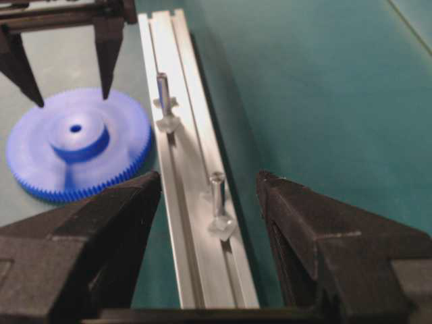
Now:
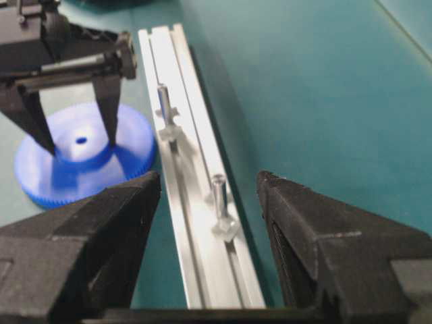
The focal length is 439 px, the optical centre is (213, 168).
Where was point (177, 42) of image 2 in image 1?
[178, 28]
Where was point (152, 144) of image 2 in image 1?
[148, 134]
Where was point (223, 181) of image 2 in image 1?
[222, 180]
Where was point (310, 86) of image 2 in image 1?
[314, 80]
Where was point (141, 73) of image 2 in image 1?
[140, 59]
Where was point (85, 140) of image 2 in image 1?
[79, 128]
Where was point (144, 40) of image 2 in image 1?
[144, 25]
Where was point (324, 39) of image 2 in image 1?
[329, 31]
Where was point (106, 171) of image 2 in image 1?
[101, 162]
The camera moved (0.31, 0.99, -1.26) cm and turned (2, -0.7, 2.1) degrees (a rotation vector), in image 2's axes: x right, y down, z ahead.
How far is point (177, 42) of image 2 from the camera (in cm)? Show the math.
In image 1: (178, 28)
Lens distortion: small
Corrected for the turn = (178, 28) rotated by (-2, 0.7, -2.1) degrees = (179, 46)
Parallax in y = 46 - 42 = 4 px, too small to triangulate
Depth ≈ 57.9 cm
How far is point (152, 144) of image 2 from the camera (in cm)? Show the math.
In image 1: (148, 134)
Lens distortion: small
Corrected for the turn = (148, 134) rotated by (-2, 0.7, -2.1) degrees = (153, 152)
Parallax in y = 152 - 144 = 8 px, too small to triangulate
Depth ≈ 46.6 cm
